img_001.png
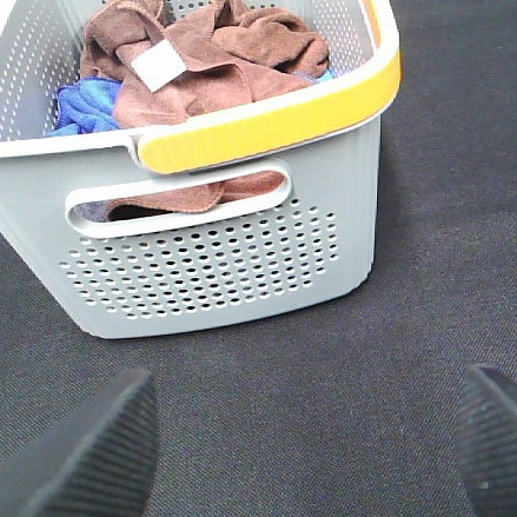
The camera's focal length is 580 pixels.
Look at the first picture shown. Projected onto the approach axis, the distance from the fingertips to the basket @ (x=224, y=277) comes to twenty-five centimetres.
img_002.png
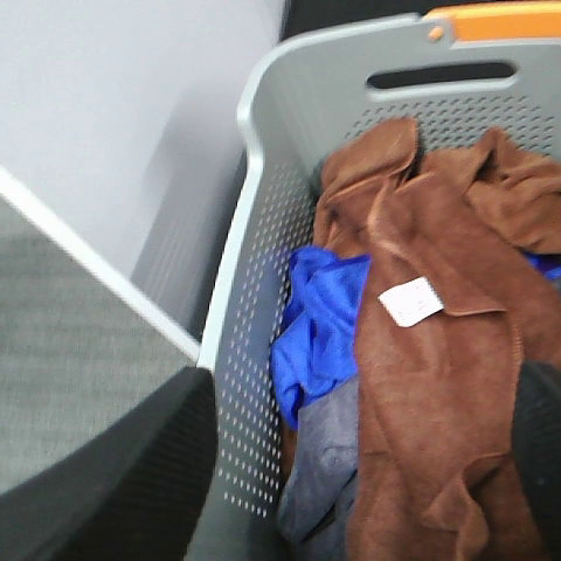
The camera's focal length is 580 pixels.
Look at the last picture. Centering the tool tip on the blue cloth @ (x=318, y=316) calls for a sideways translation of three centimetres to the left.
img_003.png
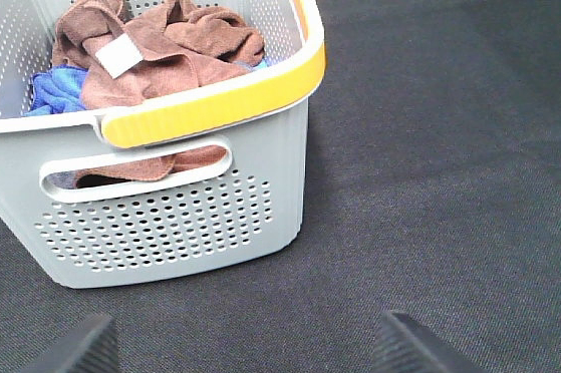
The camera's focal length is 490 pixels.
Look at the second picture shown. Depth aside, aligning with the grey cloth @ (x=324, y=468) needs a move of two centimetres to the left and eighteen centimetres down.
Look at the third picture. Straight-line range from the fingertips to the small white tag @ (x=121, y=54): thirty-nine centimetres.
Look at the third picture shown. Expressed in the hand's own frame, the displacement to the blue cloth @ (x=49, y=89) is eighteen centimetres to the left, two centimetres up and forty centimetres forward.
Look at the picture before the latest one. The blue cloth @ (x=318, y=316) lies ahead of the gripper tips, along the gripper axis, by twenty-eight centimetres.
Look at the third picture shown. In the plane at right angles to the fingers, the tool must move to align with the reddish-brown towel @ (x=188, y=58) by five centimetres to the left and five centimetres up.
